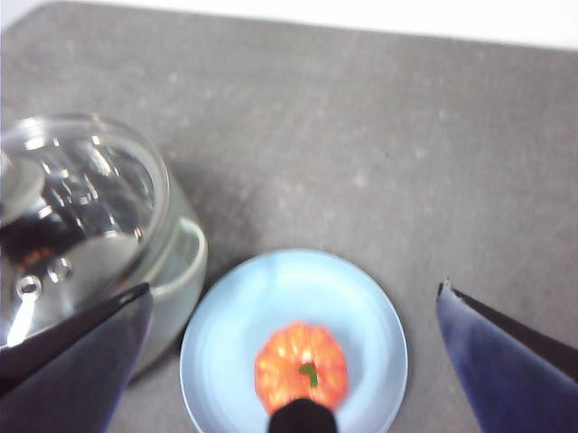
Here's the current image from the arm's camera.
Prompt: Imagine someone sliding the lid at x=85, y=184 over to the blue plate at x=282, y=288. Right or left, in the image?
a: right b: left
Response: a

Prompt: Tell me whether the blue plate at x=282, y=288 needs to go down or up in the image to reach the lid at x=85, y=184.
a: down b: up
Response: b

